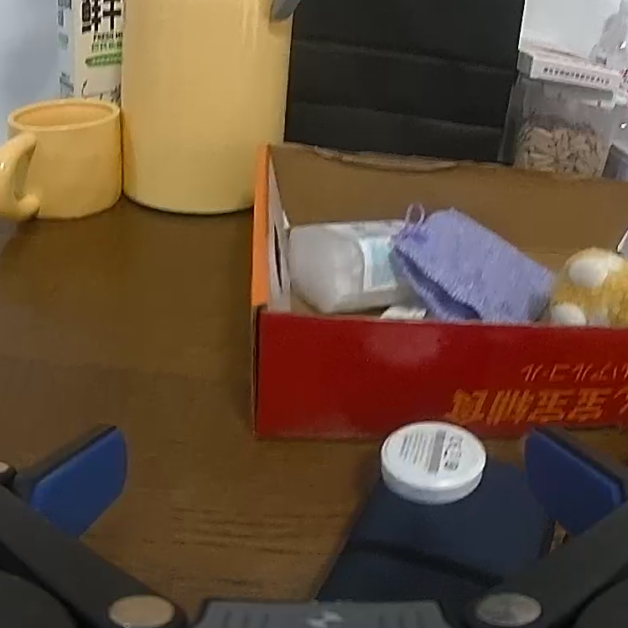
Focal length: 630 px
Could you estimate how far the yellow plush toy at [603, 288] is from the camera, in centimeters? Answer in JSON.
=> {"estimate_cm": 32.5}
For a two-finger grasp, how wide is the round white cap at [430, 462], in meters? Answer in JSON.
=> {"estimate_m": 0.040}
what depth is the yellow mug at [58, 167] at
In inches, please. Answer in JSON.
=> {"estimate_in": 17.5}
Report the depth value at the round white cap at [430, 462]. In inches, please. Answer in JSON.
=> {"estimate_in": 9.0}
